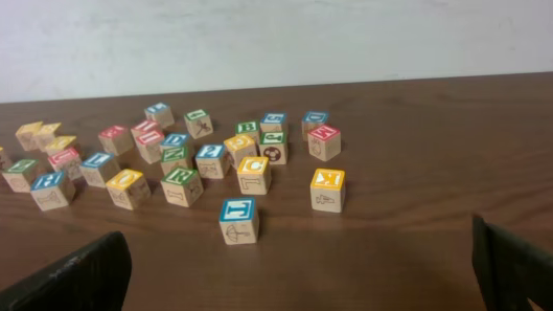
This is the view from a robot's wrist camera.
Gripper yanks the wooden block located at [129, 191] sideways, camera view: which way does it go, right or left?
right

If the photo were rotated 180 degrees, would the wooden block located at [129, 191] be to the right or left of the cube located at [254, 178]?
right

